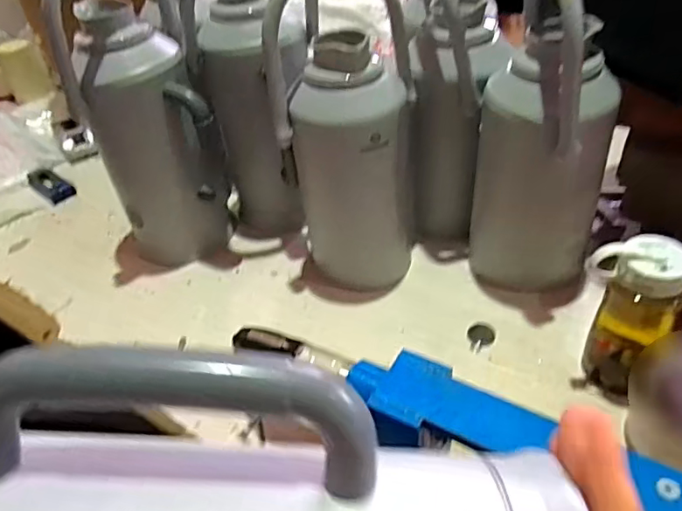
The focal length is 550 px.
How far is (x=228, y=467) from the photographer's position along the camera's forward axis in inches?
10.72

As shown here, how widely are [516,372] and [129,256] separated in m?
0.645

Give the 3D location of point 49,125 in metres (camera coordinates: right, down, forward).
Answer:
(-0.684, -0.307, 1.306)

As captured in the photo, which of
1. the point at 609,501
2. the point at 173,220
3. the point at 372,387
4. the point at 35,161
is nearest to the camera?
the point at 609,501

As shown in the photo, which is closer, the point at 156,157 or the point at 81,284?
the point at 156,157

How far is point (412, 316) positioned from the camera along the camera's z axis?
783mm

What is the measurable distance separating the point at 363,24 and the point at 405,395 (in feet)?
2.508

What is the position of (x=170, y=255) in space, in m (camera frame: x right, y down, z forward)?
(-0.279, -0.001, 0.911)

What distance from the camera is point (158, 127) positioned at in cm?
77.4

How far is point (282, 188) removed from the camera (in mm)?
911

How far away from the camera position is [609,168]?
30.46 inches

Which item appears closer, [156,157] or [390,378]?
[390,378]

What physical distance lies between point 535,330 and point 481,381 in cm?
11.8

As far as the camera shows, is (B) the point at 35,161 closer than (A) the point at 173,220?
No

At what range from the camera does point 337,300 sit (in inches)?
32.61

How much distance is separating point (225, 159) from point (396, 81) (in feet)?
1.124

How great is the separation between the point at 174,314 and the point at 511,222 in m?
0.508

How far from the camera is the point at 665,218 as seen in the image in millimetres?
749

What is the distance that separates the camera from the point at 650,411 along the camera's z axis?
58.2 cm

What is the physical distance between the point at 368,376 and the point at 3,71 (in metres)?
1.406

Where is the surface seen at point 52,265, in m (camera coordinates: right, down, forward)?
(-0.488, 0.017, 0.946)

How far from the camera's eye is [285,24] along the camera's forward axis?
2.566 ft

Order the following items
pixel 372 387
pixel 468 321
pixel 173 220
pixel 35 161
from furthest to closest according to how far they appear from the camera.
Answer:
1. pixel 35 161
2. pixel 173 220
3. pixel 468 321
4. pixel 372 387
